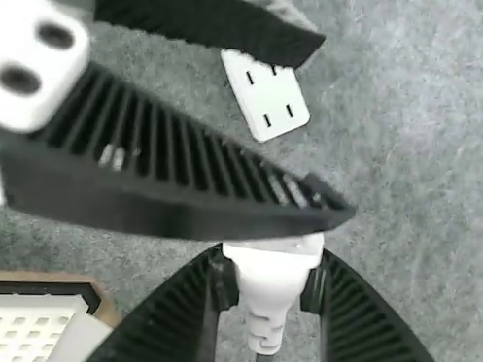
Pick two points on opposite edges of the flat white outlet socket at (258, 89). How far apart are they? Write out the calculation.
Actual size ≈ 3.3 cm
Endpoints: (236, 98), (294, 75)
Size in the image = √((294 − 236)² + (98 − 75)²) = 62 px
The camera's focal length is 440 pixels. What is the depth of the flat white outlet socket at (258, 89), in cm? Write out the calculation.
Depth = focal length × actual size ÷ size in the image = 440 × 3.3 ÷ 62 = 23.4 cm
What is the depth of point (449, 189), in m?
0.273
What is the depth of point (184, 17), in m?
0.105
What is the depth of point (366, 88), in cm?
24.9
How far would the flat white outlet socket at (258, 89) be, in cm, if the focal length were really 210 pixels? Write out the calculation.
Depth = focal length × actual size ÷ size in the image = 210 × 3.3 ÷ 62 = 11.2 cm
